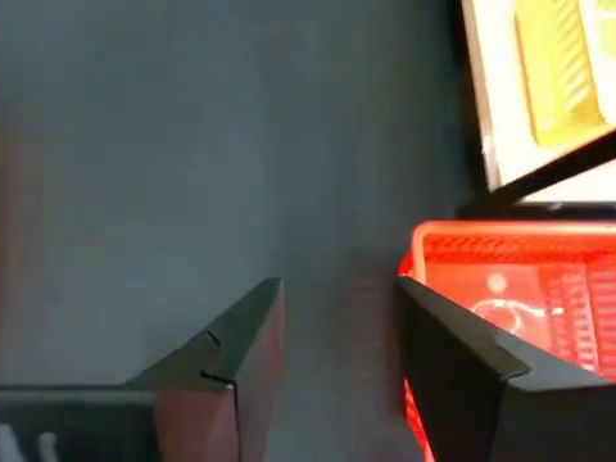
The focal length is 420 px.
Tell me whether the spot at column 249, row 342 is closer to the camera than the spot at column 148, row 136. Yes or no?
Yes

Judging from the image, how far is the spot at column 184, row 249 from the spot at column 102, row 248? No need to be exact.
Roughly 0.04m.

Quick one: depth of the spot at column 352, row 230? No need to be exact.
About 0.24m.

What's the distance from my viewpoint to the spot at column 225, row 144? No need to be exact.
Around 0.24m.

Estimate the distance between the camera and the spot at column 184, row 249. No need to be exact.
0.23m from the camera.

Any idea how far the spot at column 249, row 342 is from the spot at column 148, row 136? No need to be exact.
Somewhere around 0.20m.

